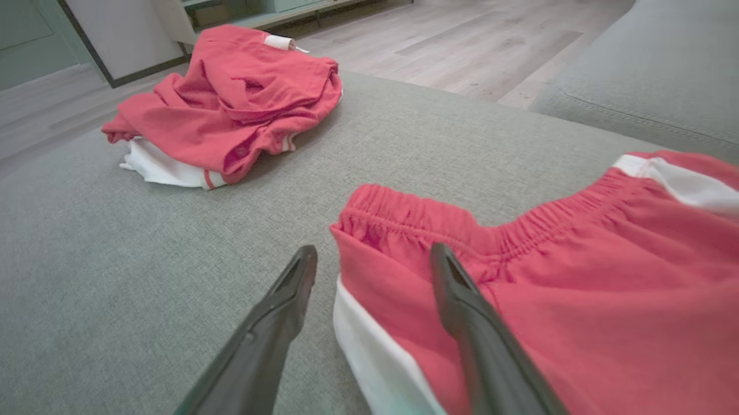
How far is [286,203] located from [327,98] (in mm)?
133

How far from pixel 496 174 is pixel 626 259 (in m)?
0.097

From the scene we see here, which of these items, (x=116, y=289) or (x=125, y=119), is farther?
(x=125, y=119)

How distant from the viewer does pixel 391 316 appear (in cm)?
10.4

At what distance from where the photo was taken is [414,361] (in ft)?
0.297

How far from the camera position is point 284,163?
22.5 centimetres

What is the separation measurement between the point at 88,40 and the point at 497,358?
2.263 m

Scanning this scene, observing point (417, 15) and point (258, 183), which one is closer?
point (258, 183)

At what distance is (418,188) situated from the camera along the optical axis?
0.189m

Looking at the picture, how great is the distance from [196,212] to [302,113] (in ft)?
0.371

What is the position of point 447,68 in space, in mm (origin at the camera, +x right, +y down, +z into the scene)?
(370, -777, 1351)

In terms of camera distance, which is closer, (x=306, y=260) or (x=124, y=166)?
(x=306, y=260)

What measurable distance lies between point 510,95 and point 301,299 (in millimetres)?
1293

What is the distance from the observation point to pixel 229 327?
0.140 m

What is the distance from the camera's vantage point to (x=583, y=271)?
0.378ft

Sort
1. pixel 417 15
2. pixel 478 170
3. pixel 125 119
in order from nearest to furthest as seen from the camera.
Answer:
pixel 478 170, pixel 125 119, pixel 417 15

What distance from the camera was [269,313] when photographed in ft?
0.251

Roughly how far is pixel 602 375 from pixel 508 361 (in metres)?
0.054

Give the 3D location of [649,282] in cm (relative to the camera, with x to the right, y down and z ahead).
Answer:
(10.8, 2.0, 10.6)

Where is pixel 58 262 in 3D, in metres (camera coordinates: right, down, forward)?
(-0.222, 0.023, 0.192)

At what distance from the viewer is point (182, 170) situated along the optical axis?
0.708 ft

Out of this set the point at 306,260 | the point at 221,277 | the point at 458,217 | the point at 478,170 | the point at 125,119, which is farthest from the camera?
the point at 125,119

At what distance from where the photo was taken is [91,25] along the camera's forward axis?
138.7cm
